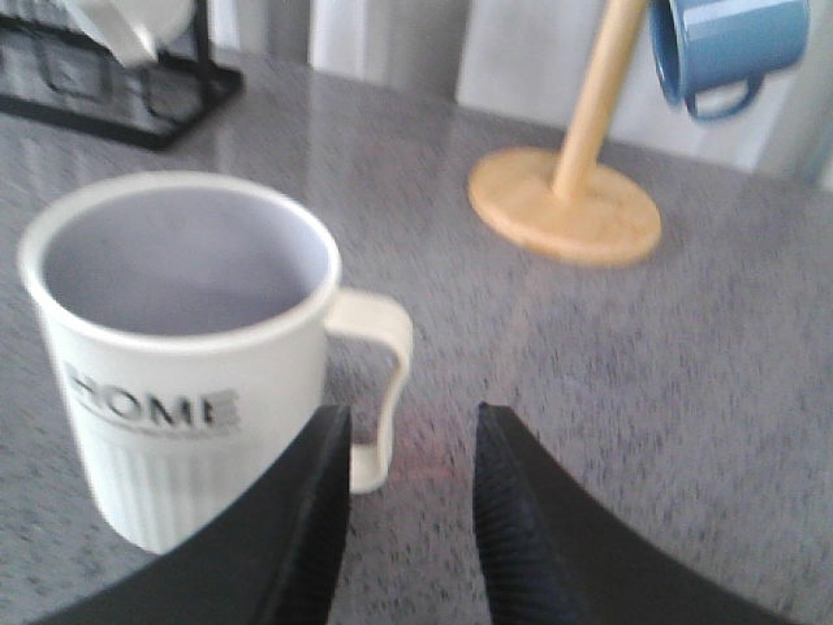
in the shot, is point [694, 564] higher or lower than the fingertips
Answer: lower
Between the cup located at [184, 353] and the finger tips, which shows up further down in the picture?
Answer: the finger tips
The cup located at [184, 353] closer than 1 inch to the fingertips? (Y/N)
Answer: N
